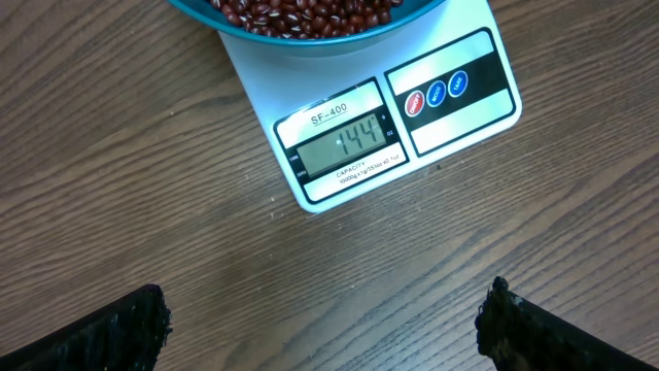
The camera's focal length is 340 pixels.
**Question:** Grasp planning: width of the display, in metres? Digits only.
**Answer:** 0.019

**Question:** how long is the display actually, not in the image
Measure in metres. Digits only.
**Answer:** 0.052

